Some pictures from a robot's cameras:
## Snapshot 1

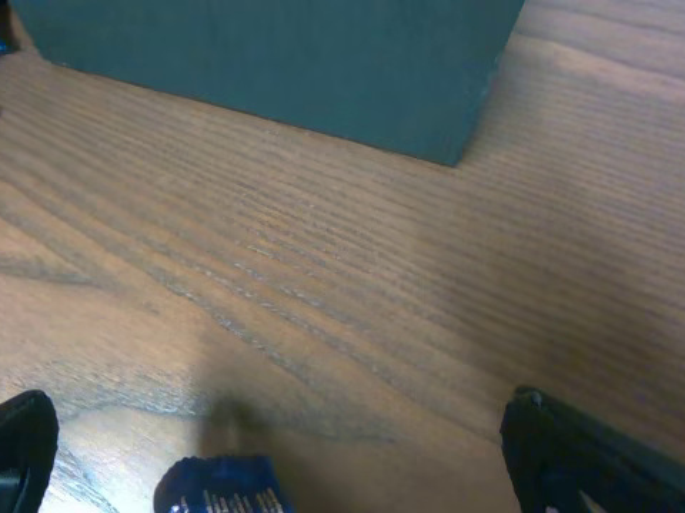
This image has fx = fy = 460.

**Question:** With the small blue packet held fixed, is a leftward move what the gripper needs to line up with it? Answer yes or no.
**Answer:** Yes

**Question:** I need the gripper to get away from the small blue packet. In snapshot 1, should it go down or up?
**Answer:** up

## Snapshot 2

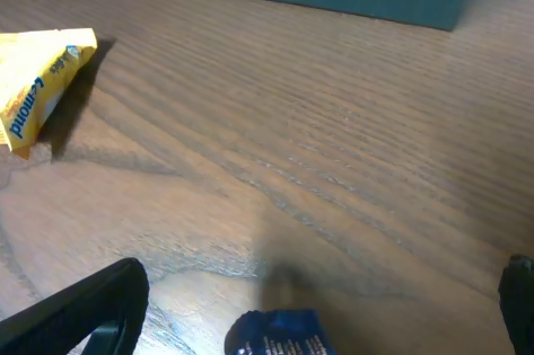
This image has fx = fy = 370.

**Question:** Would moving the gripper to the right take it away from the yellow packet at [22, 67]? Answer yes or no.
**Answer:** Yes

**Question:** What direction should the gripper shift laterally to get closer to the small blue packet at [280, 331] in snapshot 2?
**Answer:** left

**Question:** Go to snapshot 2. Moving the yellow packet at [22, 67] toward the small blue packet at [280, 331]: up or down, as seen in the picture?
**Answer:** down

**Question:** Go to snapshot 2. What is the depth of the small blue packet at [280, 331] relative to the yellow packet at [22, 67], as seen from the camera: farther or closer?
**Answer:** closer

